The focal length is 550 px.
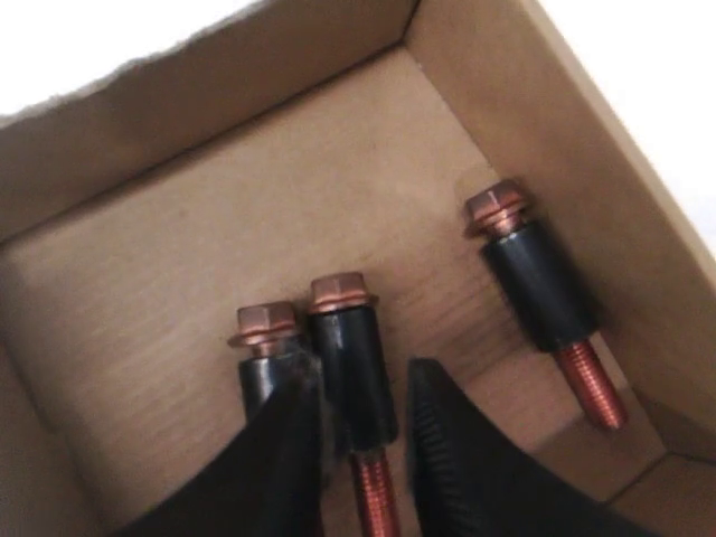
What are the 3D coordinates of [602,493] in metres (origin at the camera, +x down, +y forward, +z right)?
(0.071, 0.159, 0.070)

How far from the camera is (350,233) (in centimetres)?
16.7

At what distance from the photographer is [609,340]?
0.165 metres

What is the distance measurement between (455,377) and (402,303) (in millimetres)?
27

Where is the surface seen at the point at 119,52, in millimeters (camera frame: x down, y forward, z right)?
(-58, 169, -73)

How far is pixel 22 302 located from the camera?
15.1cm

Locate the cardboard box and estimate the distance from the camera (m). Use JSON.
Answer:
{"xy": [169, 134], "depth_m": 0.150}

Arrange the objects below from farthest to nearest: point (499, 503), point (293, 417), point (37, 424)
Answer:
point (37, 424), point (293, 417), point (499, 503)

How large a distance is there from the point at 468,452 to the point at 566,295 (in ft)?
0.280

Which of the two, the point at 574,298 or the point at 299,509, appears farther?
the point at 574,298

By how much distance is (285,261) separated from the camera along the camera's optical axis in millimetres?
163

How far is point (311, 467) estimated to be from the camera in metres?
0.096

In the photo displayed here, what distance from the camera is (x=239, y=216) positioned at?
0.163 metres

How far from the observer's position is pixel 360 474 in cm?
14.5

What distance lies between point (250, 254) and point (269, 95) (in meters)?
0.046

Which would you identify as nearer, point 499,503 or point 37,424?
point 499,503

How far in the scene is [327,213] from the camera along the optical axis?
0.548 ft

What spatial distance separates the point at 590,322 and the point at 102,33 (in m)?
0.166
